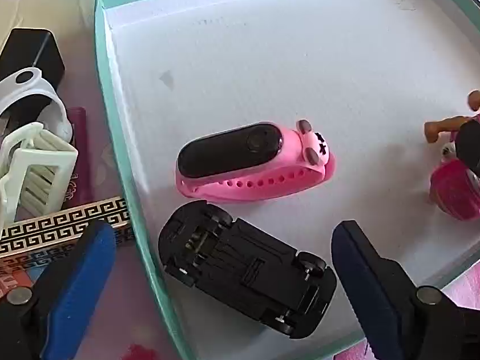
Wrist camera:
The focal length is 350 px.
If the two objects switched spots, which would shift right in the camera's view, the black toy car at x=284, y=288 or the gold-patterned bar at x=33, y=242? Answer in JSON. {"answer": "the gold-patterned bar"}
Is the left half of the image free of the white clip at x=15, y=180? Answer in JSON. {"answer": "no"}
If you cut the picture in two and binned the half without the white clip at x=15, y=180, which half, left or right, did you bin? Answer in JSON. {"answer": "right"}
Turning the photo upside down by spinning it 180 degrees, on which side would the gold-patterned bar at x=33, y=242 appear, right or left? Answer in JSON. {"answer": "right"}
